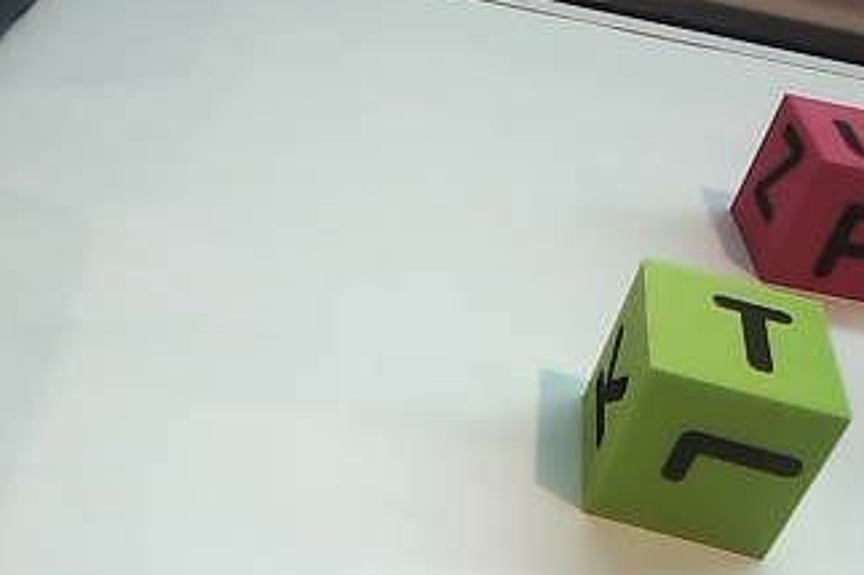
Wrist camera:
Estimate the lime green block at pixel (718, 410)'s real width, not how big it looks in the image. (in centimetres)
6.4
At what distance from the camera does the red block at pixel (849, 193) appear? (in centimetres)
41.2
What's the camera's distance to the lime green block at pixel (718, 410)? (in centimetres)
29.2
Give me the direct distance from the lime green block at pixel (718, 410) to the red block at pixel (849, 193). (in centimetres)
15.9
